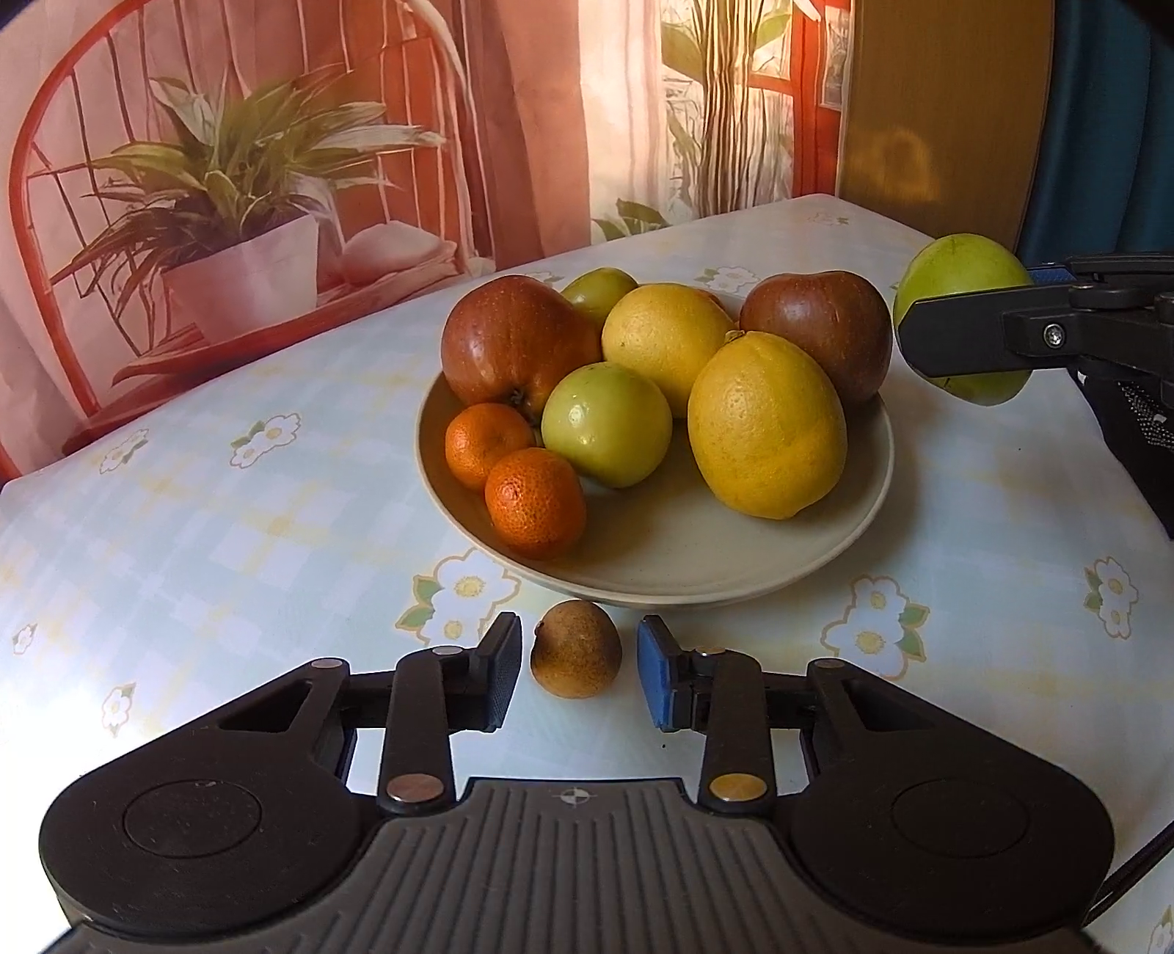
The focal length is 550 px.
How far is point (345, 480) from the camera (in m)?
0.230
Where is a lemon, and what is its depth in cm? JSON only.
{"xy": [768, 432], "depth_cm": 15.9}
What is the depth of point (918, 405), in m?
0.233
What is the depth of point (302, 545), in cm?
20.5
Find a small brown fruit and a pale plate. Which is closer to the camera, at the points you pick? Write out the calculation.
Small brown fruit: at (577, 654), depth ≈ 14.1 cm
Pale plate: at (658, 544), depth ≈ 18.7 cm
Compare the depths: 14.1 < 18.7
Closer to the camera: small brown fruit
